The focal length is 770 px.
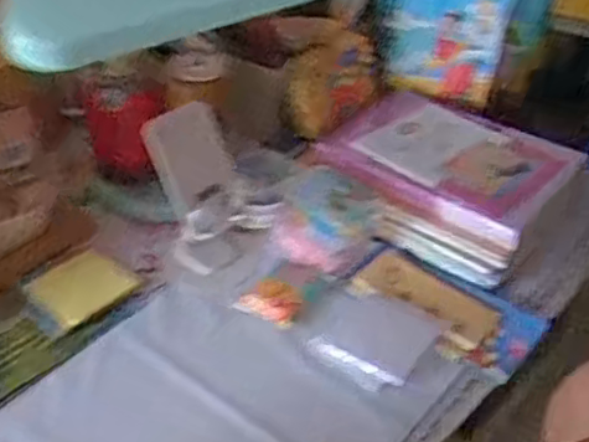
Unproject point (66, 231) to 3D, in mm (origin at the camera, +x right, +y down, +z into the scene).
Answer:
(-222, 10, 740)

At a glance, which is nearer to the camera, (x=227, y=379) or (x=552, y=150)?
(x=227, y=379)

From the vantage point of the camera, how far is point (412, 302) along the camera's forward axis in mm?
699

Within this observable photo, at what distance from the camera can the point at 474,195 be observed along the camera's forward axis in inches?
29.52

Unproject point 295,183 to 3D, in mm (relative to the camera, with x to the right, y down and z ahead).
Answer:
(1, -38, 775)

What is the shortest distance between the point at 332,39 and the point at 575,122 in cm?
45.2

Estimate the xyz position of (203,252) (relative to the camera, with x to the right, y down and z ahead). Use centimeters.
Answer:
(-8.9, 3.1, 75.0)

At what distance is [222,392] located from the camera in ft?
2.043

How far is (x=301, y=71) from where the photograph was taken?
0.848 m

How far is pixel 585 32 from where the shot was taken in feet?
3.371

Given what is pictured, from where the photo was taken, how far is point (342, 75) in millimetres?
884

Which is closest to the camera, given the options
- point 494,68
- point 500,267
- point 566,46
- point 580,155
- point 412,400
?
point 412,400

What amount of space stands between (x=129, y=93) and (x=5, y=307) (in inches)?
9.00

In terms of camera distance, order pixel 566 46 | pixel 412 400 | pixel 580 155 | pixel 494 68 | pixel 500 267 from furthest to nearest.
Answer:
1. pixel 566 46
2. pixel 494 68
3. pixel 580 155
4. pixel 500 267
5. pixel 412 400

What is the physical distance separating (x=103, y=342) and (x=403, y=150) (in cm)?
36.2

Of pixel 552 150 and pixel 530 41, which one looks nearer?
pixel 552 150

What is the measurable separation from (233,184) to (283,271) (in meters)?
0.103

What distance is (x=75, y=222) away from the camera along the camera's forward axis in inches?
29.87

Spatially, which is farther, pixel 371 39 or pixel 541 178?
pixel 371 39

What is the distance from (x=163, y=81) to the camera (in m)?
0.731

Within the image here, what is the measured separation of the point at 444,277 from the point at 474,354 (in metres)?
0.092

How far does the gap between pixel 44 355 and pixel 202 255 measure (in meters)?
0.175

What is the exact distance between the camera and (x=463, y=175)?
778 mm
